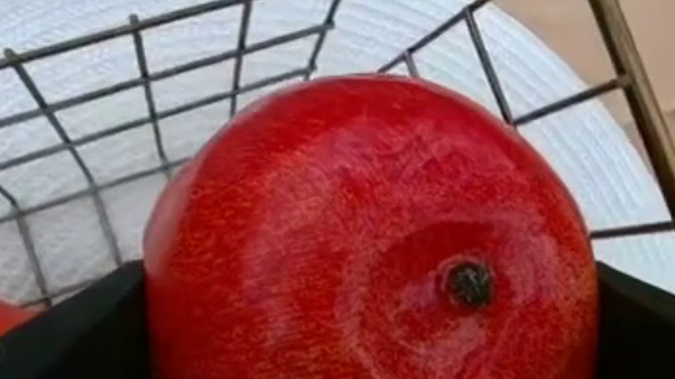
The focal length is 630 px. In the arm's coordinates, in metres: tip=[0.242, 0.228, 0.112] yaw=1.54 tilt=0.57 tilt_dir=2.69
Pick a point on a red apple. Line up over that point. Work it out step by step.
Red apple: pixel (370, 298)
Spot straight below the gripper: (362, 296)
Gap right in the picture ≈ -0.010 m
Gap up in the picture ≈ 0.000 m
Picture right, in the arm's axes = (cos(yaw), sin(yaw)) = (cos(1.54), sin(1.54)) = (0.031, 1.000)
Picture up, in the arm's axes = (-sin(yaw), cos(yaw)) = (-1.000, 0.031)
Move = gap right × picture right + gap up × picture up = -0.010 × (0.031, 1.000) + 0.000 × (-1.000, 0.031) = (0.000, -0.010) m
Target = tip + move = (0.242, 0.228) + (0.000, -0.010) = (0.242, 0.218) m
Distance to move = √(0.000² + (-0.010)²) = 0.010 m
Lined up already (within 0.02 m)? 0.010 < 0.02, so yes
